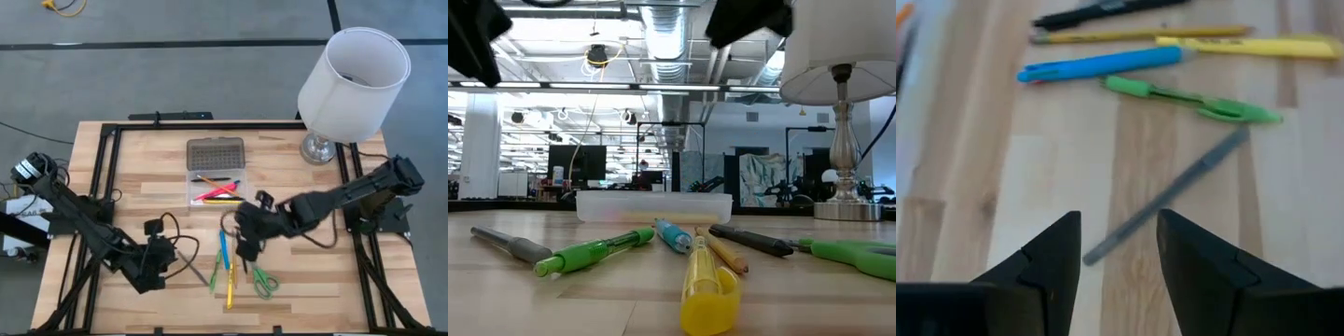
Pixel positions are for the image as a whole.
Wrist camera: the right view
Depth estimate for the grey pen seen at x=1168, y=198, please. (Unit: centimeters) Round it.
Roughly 23 cm
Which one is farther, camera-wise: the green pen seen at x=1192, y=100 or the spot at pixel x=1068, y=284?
The green pen seen at x=1192, y=100
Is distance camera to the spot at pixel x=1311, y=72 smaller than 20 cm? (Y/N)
N
